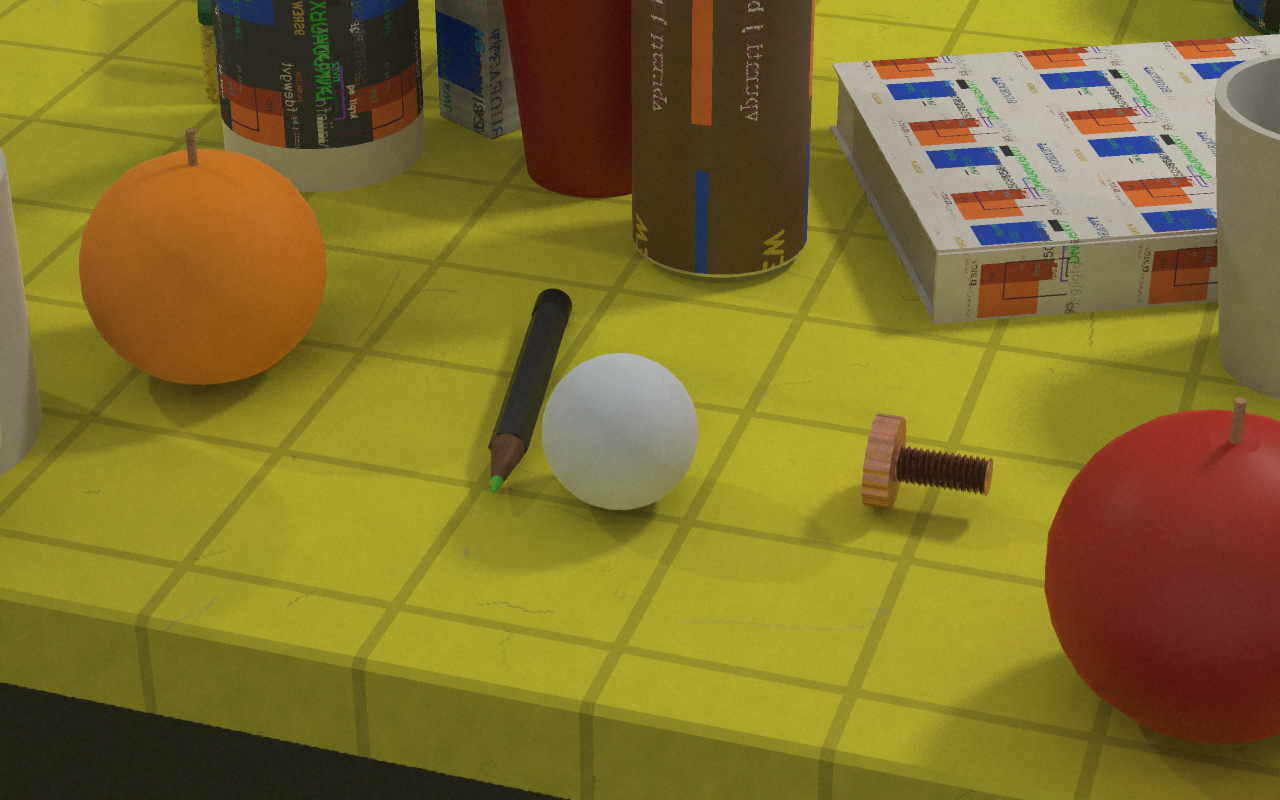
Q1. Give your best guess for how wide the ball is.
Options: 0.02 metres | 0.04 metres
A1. 0.04 metres

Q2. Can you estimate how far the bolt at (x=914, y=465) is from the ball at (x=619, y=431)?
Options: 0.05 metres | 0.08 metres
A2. 0.08 metres

